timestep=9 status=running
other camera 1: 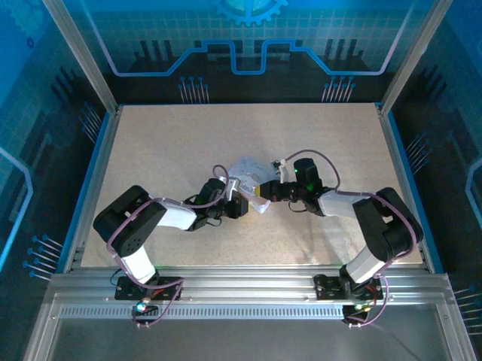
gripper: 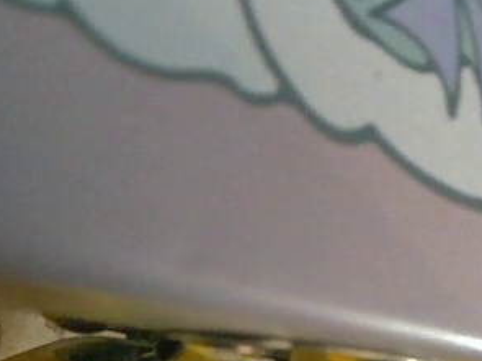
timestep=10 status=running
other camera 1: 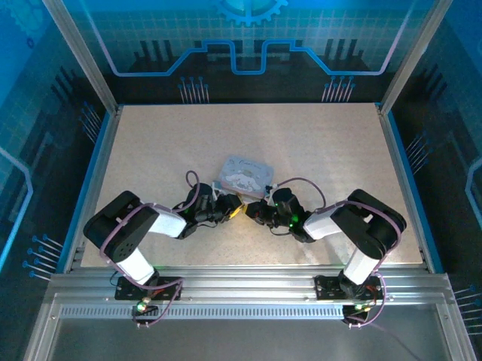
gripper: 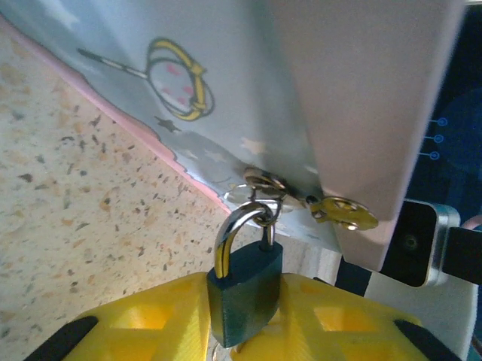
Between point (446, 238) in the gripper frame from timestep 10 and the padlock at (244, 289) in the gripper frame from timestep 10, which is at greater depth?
point (446, 238) in the gripper frame from timestep 10

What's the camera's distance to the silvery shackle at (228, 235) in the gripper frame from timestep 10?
7.9 cm

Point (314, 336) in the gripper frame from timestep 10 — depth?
5.7 cm

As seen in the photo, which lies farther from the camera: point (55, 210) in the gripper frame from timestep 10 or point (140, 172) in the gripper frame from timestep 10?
point (140, 172) in the gripper frame from timestep 10

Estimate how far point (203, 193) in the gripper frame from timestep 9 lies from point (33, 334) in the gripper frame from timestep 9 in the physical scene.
7.1 cm

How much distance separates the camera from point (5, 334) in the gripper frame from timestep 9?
9.5 cm

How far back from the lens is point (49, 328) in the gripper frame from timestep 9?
9.9 cm

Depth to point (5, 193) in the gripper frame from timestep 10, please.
6.3 cm

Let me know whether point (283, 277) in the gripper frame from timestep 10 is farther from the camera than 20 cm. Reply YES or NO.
NO

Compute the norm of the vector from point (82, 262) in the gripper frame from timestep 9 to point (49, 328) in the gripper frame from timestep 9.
7.1 cm

